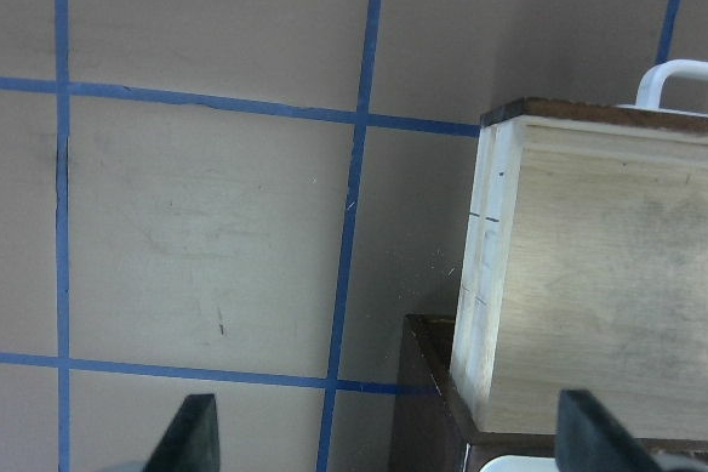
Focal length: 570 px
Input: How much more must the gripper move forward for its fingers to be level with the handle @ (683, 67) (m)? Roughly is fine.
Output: 0.19
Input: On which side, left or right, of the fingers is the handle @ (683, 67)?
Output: right
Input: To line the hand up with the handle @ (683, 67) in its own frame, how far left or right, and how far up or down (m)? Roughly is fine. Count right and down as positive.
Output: [0.18, -0.11]
